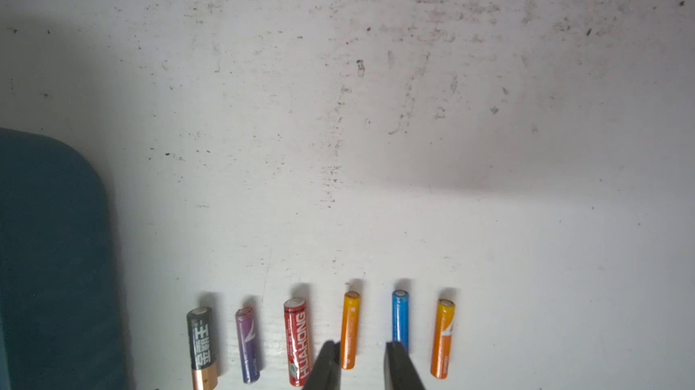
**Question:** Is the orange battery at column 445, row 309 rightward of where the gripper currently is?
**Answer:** Yes.

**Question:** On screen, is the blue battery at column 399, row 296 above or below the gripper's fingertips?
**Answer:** The blue battery at column 399, row 296 appears above the gripper's fingertips in the photo.

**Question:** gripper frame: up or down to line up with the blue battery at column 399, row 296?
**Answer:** For pointing at the blue battery at column 399, row 296, the required vertical shift in the gripper's frame is down.

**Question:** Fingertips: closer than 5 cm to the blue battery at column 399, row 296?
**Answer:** No.

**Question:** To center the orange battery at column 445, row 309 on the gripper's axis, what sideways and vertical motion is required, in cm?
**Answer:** The in-plane displacement from the gripper axis to the orange battery at column 445, row 309 amounts to 5.2 cm right and 3.6 cm down.

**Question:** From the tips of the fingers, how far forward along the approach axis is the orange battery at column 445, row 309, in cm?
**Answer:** The forward offset of the orange battery at column 445, row 309 from the gripper's fingertips along the gripper's axis is 5.4 cm.

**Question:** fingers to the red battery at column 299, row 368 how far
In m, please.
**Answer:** Right now, the red battery at column 299, row 368 is 0.087 m from the gripper tips.

